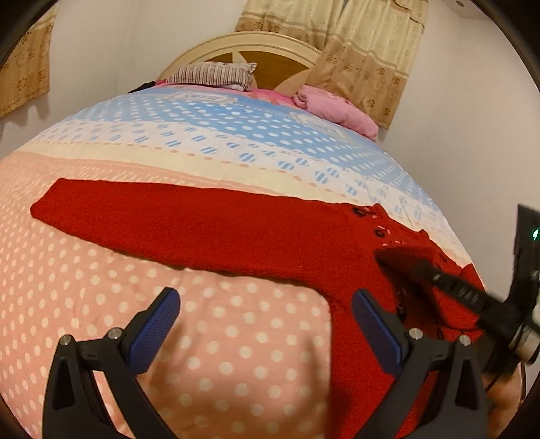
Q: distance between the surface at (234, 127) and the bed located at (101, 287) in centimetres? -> 46.7
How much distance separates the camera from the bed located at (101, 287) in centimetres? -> 13.3
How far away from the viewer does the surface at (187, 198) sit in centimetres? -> 23.7
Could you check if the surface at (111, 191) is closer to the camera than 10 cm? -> no
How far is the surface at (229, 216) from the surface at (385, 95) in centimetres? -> 185.4
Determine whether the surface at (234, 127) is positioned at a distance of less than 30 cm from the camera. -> no
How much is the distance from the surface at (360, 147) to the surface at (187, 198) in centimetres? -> 77.1
